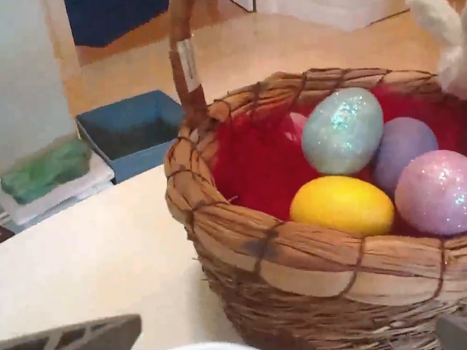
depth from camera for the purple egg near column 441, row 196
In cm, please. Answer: About 20.4cm from the camera.
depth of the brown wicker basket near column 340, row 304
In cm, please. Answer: It's about 21.1cm away.
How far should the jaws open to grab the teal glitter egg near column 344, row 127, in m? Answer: 0.043m or so.
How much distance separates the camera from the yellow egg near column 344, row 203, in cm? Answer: 22.7cm from the camera.
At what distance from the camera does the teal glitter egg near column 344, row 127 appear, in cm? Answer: Maybe 23.6cm.
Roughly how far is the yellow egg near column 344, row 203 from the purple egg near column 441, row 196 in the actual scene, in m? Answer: About 0.046m.
